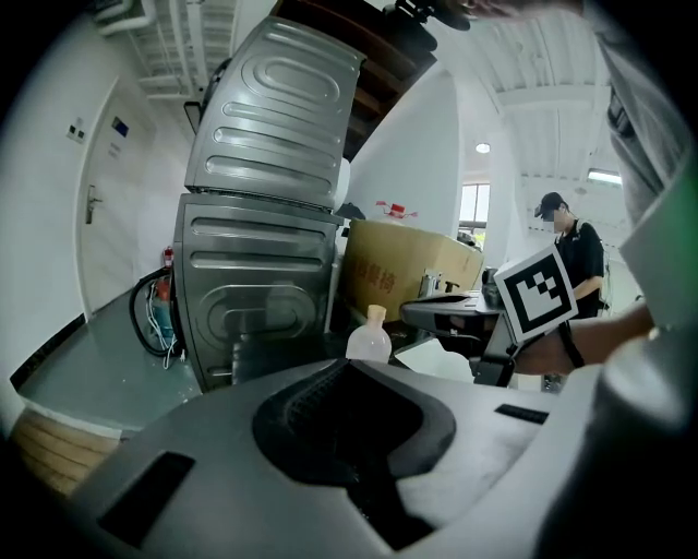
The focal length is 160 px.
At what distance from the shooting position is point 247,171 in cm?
37.4

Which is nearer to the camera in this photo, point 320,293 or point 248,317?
point 248,317

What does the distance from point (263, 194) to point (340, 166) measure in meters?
0.289

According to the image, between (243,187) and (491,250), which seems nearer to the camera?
(243,187)

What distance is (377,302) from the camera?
710 millimetres

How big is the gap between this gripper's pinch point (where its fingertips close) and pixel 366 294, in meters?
0.666

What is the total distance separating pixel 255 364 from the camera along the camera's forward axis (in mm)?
233

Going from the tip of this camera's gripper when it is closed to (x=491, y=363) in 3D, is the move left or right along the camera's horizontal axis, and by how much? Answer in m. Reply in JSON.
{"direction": "right", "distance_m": 0.134}

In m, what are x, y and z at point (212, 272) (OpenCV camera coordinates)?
(-0.393, -0.024, 0.401)

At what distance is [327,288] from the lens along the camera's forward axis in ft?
2.054

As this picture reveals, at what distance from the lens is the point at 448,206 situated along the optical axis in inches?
37.05

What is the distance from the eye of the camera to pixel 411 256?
0.570m

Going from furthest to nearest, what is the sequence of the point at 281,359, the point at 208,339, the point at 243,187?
the point at 208,339, the point at 243,187, the point at 281,359

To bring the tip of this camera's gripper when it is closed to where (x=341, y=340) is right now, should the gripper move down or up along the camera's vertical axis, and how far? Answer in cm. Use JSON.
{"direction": "down", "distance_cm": 7.9}

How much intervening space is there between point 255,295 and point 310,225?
0.945 feet

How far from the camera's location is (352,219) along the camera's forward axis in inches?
35.01

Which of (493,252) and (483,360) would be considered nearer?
(483,360)

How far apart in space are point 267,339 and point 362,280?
48.9 cm

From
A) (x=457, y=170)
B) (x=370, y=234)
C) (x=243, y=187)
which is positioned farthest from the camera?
(x=457, y=170)

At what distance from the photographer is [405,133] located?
1154mm

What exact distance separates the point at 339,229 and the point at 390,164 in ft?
2.680

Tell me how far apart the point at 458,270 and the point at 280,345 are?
0.672m

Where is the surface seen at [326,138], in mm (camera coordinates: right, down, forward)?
(-72, -485, 458)

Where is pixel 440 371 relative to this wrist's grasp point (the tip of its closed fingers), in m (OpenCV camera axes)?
(0.180, 0.133, 0.176)

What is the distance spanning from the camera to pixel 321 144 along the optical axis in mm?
456

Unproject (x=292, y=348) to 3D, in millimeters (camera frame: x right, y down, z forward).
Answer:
(-105, 131, 294)

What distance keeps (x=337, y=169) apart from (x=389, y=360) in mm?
597
